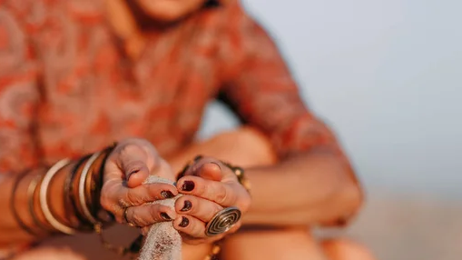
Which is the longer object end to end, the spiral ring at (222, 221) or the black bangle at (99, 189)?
The black bangle
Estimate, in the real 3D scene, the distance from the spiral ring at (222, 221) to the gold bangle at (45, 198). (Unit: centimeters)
~22.3 cm
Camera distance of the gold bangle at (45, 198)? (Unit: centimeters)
~97.3 cm
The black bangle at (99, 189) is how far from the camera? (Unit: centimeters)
~89.4 cm
